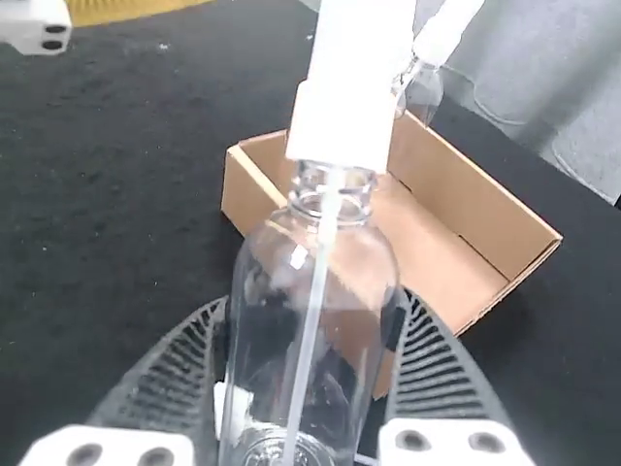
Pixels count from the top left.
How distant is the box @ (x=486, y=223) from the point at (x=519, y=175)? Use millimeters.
112 mm

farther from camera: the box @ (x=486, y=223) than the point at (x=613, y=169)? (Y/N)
N

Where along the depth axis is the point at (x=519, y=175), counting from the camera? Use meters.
0.380 m

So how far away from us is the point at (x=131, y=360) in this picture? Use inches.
8.1 in

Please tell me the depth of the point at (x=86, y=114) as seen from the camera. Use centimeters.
29.3 cm

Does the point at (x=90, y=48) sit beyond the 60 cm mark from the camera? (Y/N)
N

